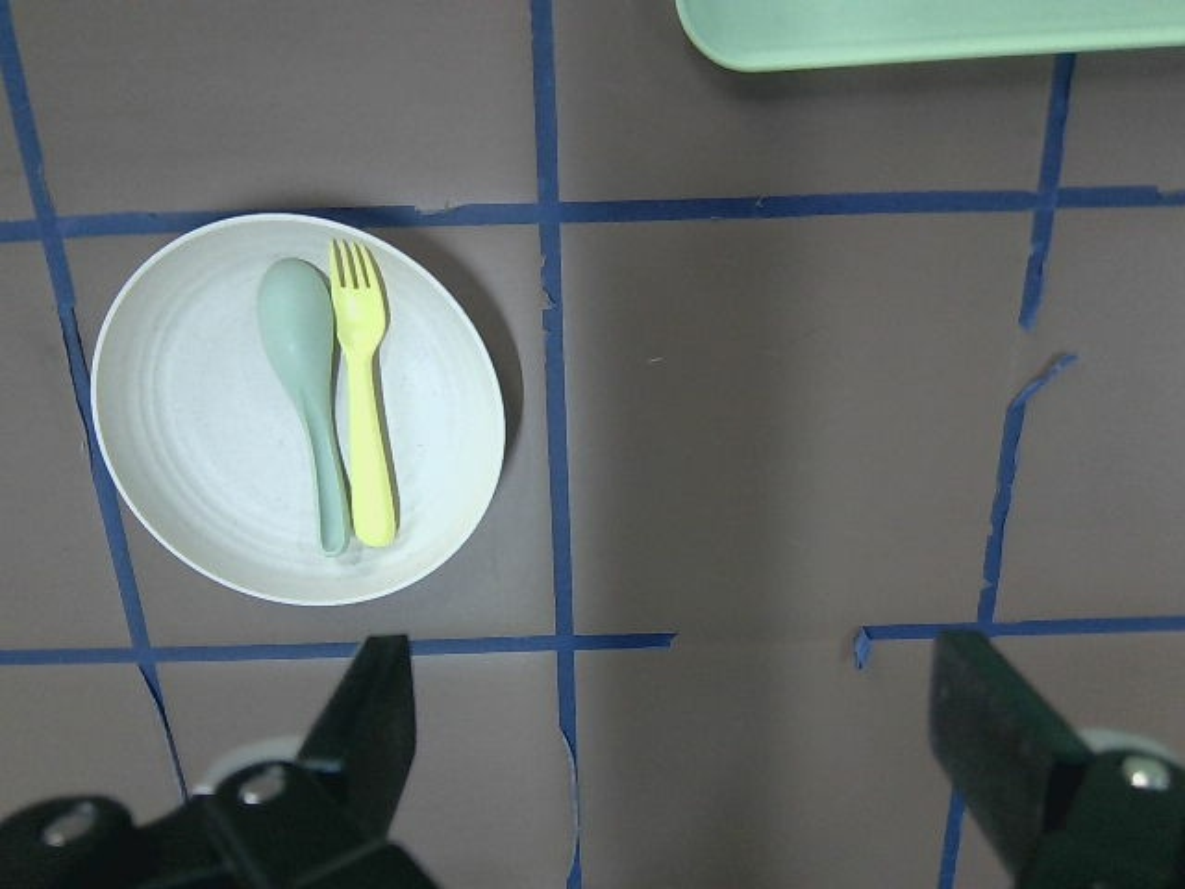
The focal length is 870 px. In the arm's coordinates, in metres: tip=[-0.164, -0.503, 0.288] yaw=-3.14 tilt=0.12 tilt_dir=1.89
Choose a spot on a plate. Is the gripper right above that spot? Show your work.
Plate: pixel (204, 449)
Going straight down, the gripper lands at: (621, 339)
Error right in the picture ≈ -0.217 m
Error up in the picture ≈ -0.054 m
Picture right, in the arm's axes = (cos(yaw), sin(yaw)) = (cos(-3.14), sin(-3.14)) = (-1.000, -0.002)
Picture up, in the arm's axes = (-sin(yaw), cos(yaw)) = (0.002, -1.000)
Move = error right * picture right + error up * picture up = -0.217 * (-1.000, -0.002) + (-0.054) * (0.002, -1.000) = (0.217, 0.054) m
Target = tip + move = (-0.164, -0.503) + (0.217, 0.054) = (0.053, -0.449) m
Length of the move = sqrt(0.217^2 + 0.054^2) = 0.224 m
Lined up (within 0.02 m)? 0.224 >= 0.02, so no
